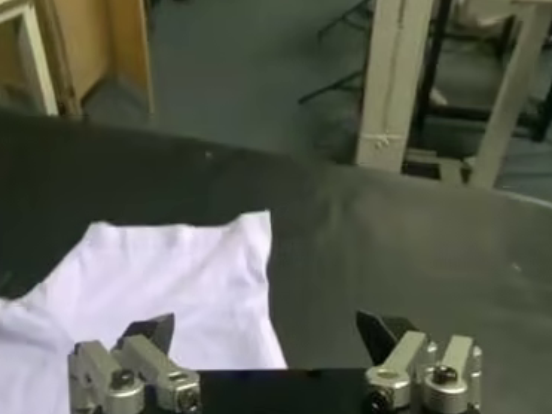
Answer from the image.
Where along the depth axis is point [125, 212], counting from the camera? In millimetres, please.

418 mm

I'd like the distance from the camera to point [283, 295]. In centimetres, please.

35.0 cm

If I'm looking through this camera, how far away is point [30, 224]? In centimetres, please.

40.0 cm

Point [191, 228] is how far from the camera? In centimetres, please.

39.6 cm

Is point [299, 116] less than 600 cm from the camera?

yes

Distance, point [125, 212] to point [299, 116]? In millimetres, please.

1964 mm

